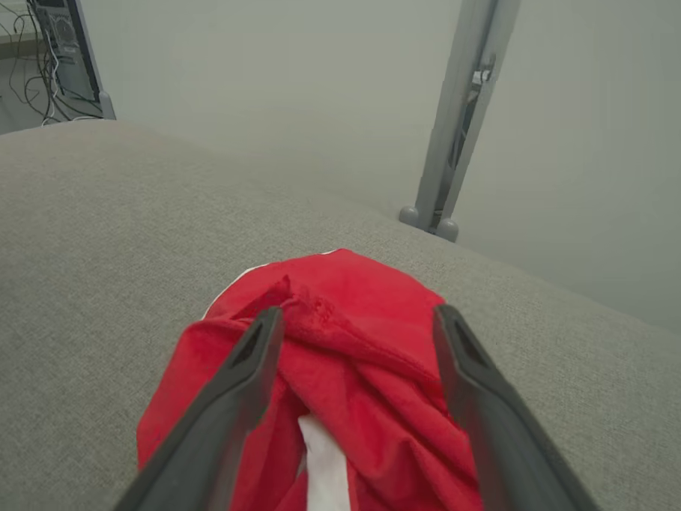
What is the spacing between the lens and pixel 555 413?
0.704 ft

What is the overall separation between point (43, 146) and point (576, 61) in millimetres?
666

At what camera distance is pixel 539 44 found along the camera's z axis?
1.578 feet

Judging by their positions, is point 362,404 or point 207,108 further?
point 207,108

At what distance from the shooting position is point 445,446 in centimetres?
12.1

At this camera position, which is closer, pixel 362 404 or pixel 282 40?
pixel 362 404

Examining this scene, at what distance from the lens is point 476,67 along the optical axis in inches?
21.17

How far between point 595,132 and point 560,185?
0.080 meters

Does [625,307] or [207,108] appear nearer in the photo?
[625,307]

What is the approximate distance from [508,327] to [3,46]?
2556mm

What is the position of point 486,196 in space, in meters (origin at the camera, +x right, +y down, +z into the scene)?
(0.240, -0.096, 0.608)

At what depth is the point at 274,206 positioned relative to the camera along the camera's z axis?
392mm

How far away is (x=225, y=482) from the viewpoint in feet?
0.214

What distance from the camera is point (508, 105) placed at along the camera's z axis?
0.534 meters

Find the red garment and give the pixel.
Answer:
[352,321]

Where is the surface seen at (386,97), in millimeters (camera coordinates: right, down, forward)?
(76, -256, 619)

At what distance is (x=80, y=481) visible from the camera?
168 mm

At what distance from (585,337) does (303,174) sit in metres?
0.623
